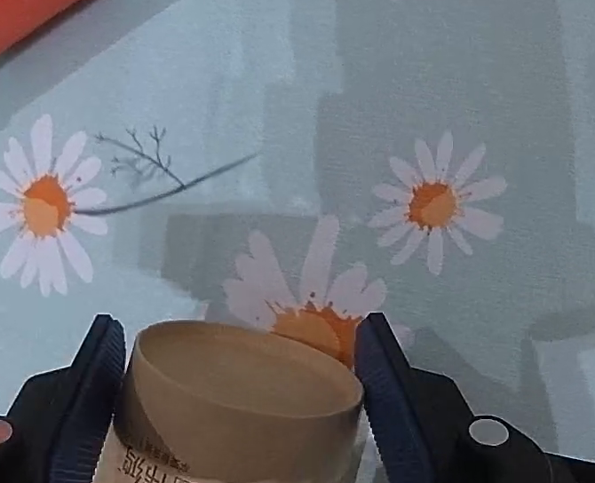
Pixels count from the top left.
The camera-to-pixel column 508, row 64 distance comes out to 14 cm.
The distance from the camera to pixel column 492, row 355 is 14 cm.
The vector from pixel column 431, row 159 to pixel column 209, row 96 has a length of 7 cm.
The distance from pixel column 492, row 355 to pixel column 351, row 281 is 5 cm.
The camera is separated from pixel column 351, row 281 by 15 cm.
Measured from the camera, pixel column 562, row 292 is 14 cm away.
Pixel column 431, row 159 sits 15 cm from the camera.
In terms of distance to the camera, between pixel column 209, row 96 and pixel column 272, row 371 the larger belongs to pixel column 209, row 96.
